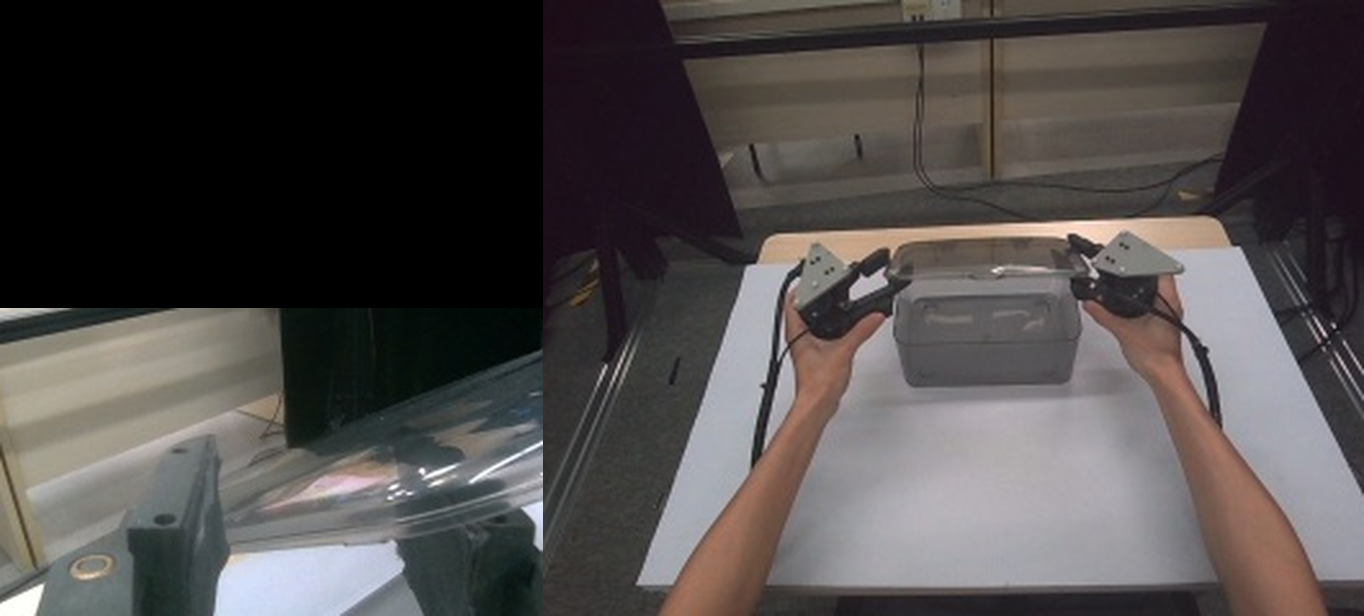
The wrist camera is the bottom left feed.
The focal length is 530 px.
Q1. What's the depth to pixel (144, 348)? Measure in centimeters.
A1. 148.1 centimeters.

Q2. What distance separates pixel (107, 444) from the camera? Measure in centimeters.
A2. Looks like 150.7 centimeters.

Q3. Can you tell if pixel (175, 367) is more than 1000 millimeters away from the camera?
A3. yes

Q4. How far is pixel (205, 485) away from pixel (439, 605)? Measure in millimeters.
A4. They're about 45 millimeters apart.

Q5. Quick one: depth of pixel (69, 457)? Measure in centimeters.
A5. I'd estimate 144.0 centimeters.

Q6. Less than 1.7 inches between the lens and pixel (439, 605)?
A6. no

